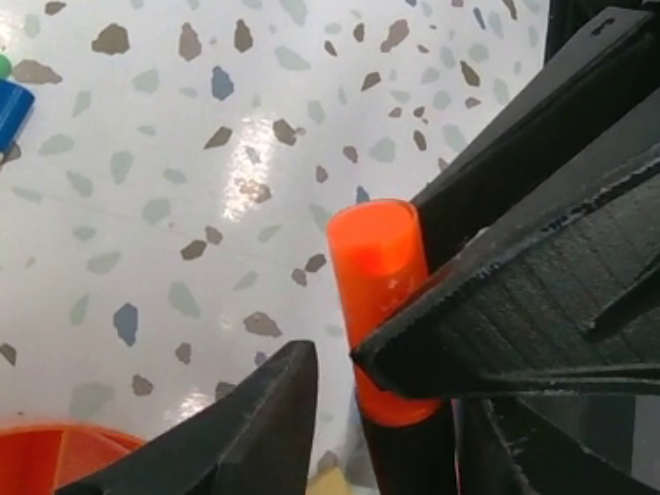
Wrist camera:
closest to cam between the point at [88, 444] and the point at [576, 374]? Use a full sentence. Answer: In the depth comparison of the point at [88, 444] and the point at [576, 374], the closer one is the point at [576, 374].
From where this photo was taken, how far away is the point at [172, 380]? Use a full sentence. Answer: From the viewpoint of this photo, the point at [172, 380] is 34.2 cm away.
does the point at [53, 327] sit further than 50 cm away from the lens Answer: No
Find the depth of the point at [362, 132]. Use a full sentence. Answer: From the lens, the point at [362, 132] is about 41.3 cm away.
